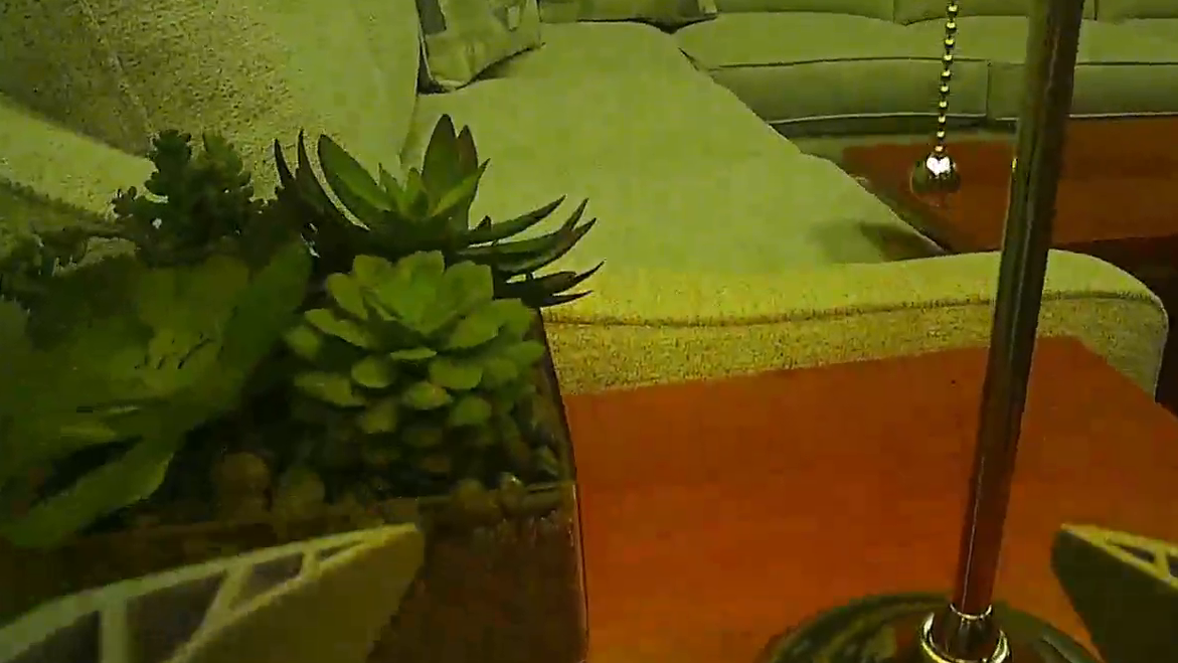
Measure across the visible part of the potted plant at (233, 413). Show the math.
True span: about 20.0 cm
Edge pixels: (0, 423), (562, 400)
Span in the image = sqrt((562 - 0)^2 + (423 - 400)^2) = 562 px
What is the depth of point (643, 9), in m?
2.17
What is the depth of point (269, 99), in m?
0.64
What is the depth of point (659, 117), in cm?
148.0
